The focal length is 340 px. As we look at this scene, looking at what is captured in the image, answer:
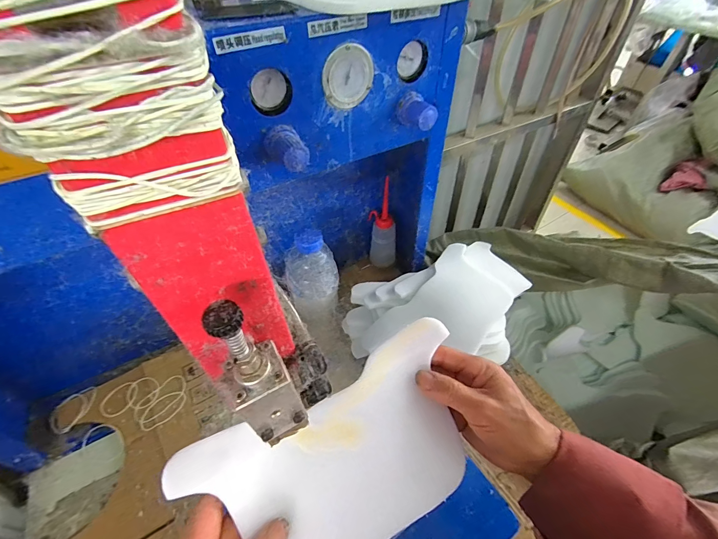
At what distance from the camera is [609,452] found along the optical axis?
28.1 centimetres

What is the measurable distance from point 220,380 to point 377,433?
15.9cm

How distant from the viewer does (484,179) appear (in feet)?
2.708

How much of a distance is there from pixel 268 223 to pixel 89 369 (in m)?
0.362

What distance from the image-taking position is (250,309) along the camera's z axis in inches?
7.90

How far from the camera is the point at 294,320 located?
259mm

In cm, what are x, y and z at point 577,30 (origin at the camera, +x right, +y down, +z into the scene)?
(41.7, -45.5, 64.9)

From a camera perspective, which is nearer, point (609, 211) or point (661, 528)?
point (661, 528)

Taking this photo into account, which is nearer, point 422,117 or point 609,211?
point 422,117

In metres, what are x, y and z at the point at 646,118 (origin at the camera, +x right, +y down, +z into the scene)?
(1.684, -0.884, 1.991)

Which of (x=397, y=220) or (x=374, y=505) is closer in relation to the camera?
(x=374, y=505)

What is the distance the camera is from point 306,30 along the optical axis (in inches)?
11.83

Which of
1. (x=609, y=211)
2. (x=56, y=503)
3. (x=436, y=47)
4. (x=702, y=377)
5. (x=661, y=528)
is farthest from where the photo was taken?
(x=609, y=211)

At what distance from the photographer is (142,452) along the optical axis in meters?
0.474

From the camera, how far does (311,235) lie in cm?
50.1

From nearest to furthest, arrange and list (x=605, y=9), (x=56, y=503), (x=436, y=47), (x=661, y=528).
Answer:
(x=661, y=528) → (x=436, y=47) → (x=56, y=503) → (x=605, y=9)

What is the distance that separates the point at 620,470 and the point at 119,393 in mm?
635

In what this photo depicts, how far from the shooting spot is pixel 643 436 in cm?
73.6

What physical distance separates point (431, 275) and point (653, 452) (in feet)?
1.601

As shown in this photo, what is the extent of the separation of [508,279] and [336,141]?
13.97 inches

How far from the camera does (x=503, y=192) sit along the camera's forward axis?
35.99 inches

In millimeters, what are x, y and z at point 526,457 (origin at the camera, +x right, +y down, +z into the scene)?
(137, 154, 279)

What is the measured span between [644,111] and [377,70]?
2.495 metres
